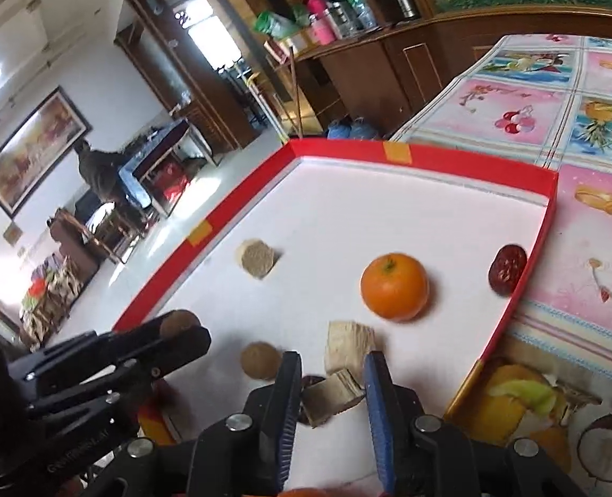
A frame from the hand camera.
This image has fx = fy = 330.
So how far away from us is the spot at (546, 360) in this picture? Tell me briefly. Somewhere near 0.11 meters.
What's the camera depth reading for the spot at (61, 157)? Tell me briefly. Estimated at 3.58 meters.
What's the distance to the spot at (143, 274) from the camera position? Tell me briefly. Roughly 2.63 meters from the viewpoint.
